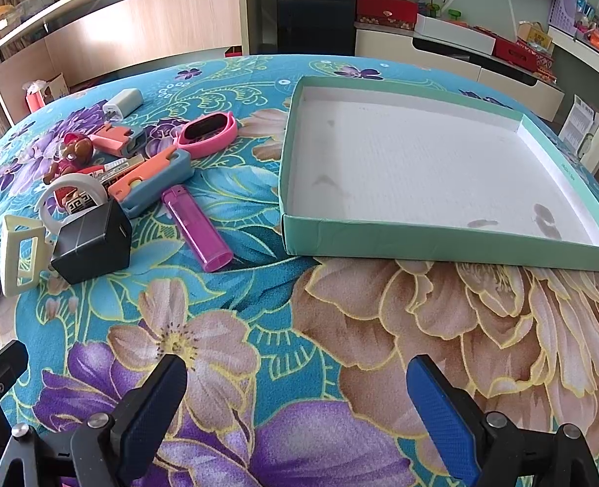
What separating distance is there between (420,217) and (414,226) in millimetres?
54

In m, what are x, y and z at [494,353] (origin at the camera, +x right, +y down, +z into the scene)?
(0.108, 0.057, 0.132)

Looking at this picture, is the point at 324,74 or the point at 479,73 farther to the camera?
the point at 479,73

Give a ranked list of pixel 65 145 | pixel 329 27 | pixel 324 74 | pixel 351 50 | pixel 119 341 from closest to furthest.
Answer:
pixel 119 341
pixel 65 145
pixel 324 74
pixel 329 27
pixel 351 50

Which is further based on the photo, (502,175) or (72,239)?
(502,175)

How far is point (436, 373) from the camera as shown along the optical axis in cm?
8.8

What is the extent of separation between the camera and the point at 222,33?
1.168 m

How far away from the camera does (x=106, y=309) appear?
14.9 cm

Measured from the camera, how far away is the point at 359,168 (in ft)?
0.749

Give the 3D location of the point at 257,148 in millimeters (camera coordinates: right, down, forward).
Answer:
(-36, -84, 252)

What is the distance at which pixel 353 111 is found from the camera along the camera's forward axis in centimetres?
29.7

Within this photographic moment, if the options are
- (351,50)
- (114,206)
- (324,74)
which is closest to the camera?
(114,206)

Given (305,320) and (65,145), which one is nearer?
(305,320)

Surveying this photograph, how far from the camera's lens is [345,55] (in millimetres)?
1139

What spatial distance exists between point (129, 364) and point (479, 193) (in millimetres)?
271

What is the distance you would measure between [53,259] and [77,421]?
101 millimetres

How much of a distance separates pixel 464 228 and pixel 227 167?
0.178 meters

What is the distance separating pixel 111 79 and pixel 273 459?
1.954 meters

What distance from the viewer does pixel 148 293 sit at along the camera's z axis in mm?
157

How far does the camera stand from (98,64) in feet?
3.786

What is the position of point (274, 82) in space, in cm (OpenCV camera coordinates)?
(-3.0, -20.7, 34.7)

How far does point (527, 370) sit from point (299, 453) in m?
0.133

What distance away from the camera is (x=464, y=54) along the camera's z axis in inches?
42.93
